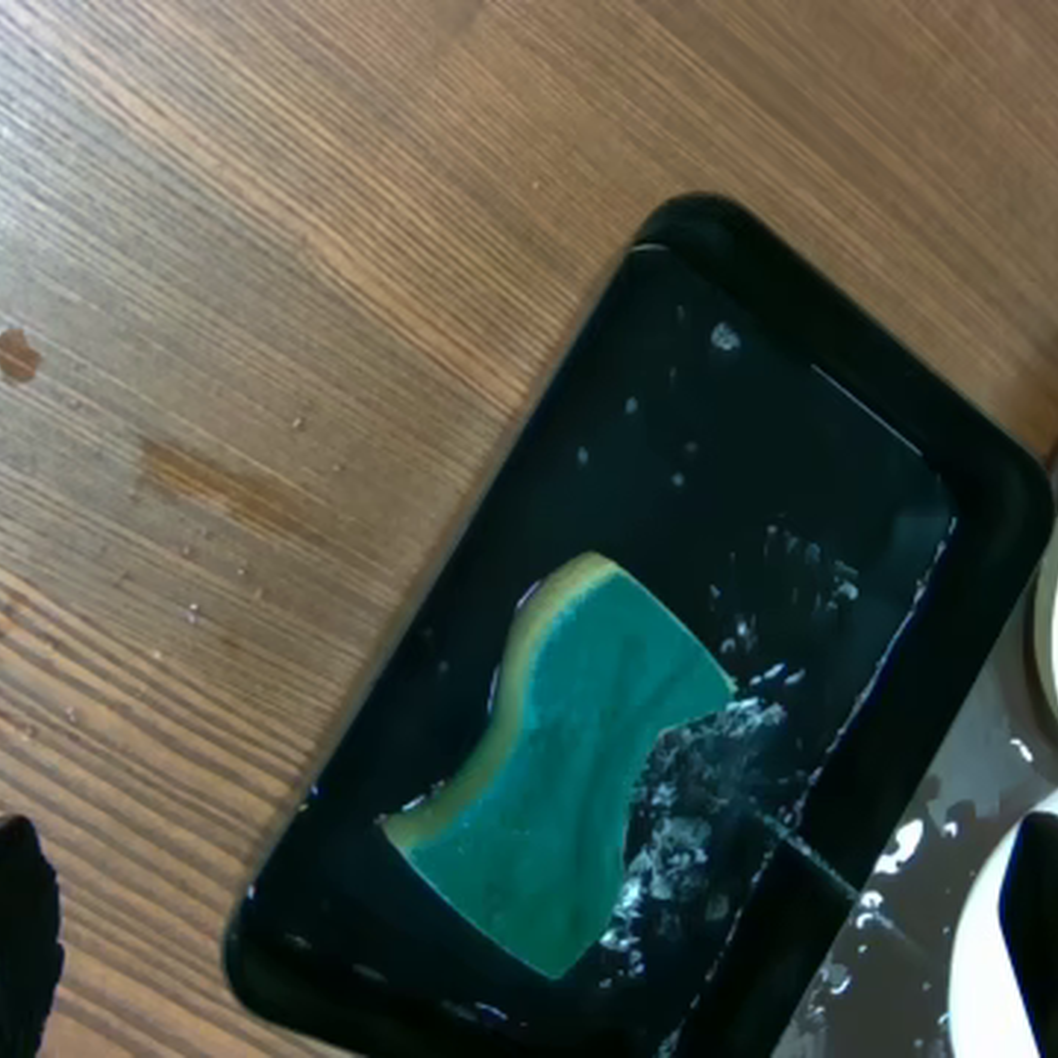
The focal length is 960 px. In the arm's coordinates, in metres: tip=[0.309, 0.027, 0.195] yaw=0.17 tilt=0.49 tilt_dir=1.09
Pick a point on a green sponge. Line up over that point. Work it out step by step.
Green sponge: pixel (609, 677)
Where the gripper would land: (317, 591)
Gap right in the image ≈ 0.096 m
Gap up in the image ≈ -0.031 m
Image right, in the arm's axes = (cos(yaw), sin(yaw)) = (cos(0.17), sin(0.17)) = (0.986, 0.169)
Image up, in the arm's axes = (-sin(yaw), cos(yaw)) = (-0.169, 0.986)
Move = gap right * image right + gap up * image up = 0.096 * (0.986, 0.169) + (-0.031) * (-0.169, 0.986) = (0.100, -0.014) m
Target = tip + move = (0.309, 0.027) + (0.100, -0.014) = (0.409, 0.013) m
Distance to move = sqrt(0.100^2 + (-0.014)^2) = 0.101 m
Lined up already (within 0.02 m)? 0.101 >= 0.02, so no
